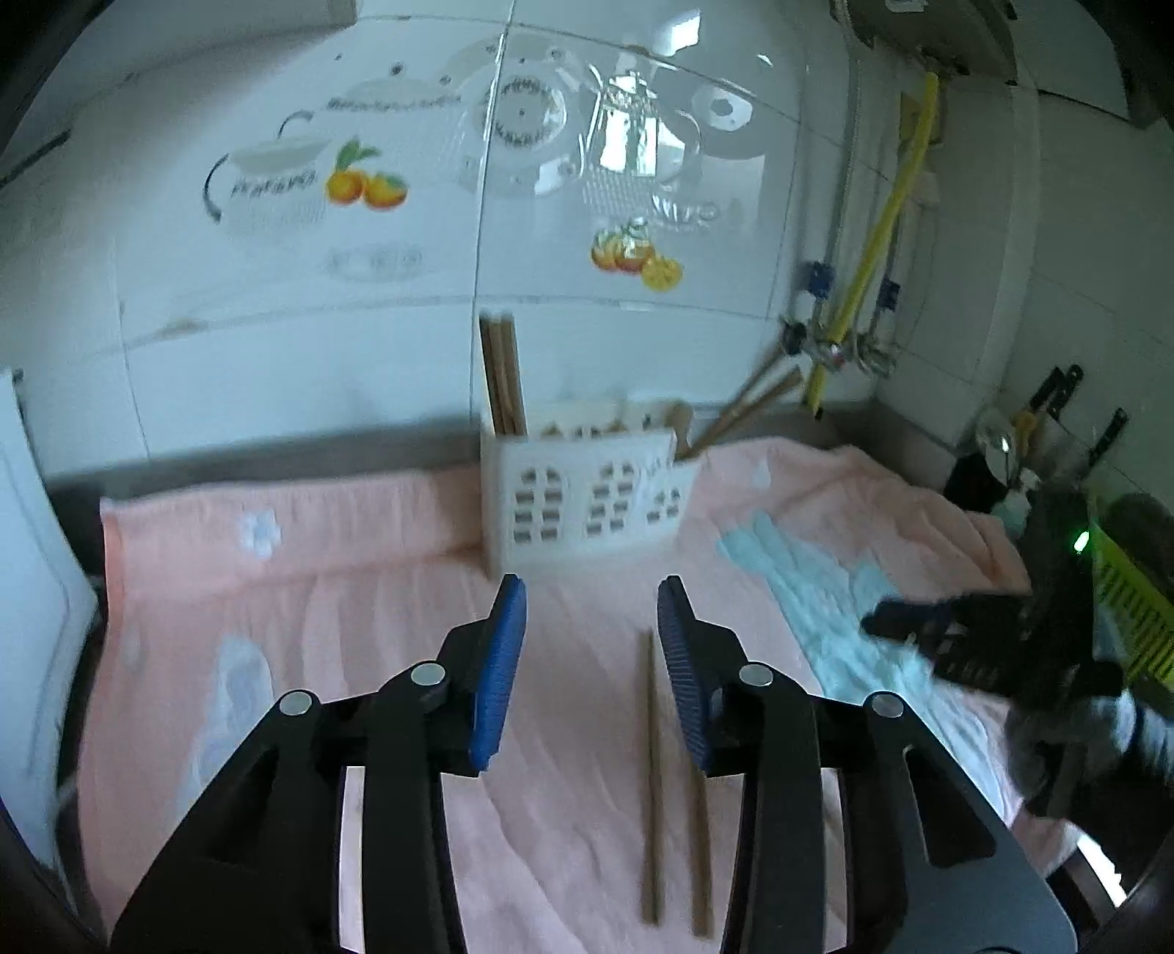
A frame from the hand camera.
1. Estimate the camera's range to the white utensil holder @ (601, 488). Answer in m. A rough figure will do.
0.36 meters
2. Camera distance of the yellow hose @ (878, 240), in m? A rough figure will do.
0.41 meters
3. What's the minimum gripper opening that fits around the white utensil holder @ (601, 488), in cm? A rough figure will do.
14 centimeters
